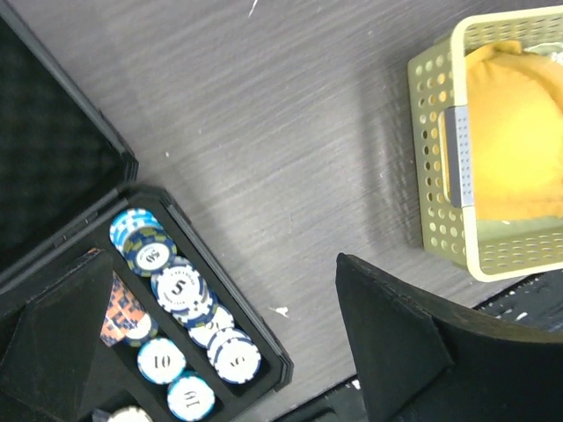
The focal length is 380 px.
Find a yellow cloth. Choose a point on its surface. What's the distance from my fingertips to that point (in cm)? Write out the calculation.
Where the fingertips would meet: pixel (223, 259), depth ≈ 14.9 cm
Yellow cloth: pixel (533, 98), depth ≈ 33.6 cm
Ahead = object depth - fingertip depth = 33.6 - 14.9 = 18.7 cm
Right of the fingertips ≈ 27.4 cm
Down from the fingertips ≈ -12.0 cm
Distance = sqrt(ahead^2 + right^2 + down^2) = sqrt(18.7^2 + 27.4^2 + (-12.0)^2) = 35.3 cm
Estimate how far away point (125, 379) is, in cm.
31.1
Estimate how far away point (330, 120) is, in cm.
36.6
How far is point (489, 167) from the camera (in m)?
0.340
